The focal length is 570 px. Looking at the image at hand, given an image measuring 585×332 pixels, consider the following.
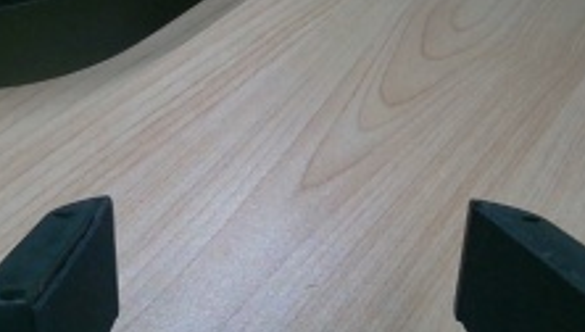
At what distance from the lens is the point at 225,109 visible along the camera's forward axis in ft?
0.637

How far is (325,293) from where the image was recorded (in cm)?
14.5

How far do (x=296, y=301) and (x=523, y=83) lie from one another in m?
0.114

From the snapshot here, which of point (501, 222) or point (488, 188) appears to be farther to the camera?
point (488, 188)

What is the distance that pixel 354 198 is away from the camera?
167 millimetres

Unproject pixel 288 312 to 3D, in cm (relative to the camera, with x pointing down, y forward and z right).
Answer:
(3.7, 14.1, -0.1)

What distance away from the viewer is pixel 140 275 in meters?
0.148

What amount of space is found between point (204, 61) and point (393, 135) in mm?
75

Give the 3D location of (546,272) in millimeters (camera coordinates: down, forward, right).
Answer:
(14, 79, 34)

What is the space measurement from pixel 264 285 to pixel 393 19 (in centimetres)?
12.9

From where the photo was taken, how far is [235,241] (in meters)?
0.156

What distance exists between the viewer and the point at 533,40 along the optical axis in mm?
220

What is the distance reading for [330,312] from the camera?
0.142 m

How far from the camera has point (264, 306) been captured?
0.466 ft

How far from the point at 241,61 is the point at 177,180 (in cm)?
6.1

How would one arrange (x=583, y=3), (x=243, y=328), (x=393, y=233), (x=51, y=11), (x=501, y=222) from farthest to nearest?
(x=583, y=3) > (x=51, y=11) > (x=393, y=233) > (x=243, y=328) > (x=501, y=222)

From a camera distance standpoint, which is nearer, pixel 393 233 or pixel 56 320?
pixel 56 320

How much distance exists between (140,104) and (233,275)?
0.078m

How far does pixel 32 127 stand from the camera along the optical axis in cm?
18.7

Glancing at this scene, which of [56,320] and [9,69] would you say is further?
[9,69]

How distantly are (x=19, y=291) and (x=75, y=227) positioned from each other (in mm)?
19

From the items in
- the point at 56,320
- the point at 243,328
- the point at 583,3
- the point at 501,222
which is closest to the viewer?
the point at 56,320

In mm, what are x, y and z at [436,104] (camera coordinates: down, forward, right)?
(-20, 196, 47)
